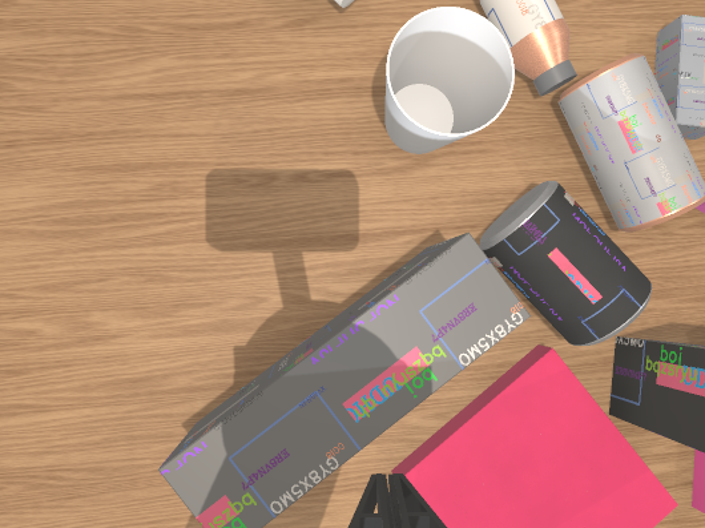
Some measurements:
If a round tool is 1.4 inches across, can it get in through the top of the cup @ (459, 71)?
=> Yes.
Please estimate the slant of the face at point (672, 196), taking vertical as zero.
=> Around 73 deg.
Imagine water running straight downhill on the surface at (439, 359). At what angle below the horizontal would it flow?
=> Around 0 deg.
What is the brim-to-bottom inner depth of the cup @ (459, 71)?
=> Around 3.6 inches.
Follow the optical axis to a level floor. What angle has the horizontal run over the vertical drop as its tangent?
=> Around 6 deg.
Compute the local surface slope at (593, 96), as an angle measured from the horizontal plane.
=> Around 48 deg.
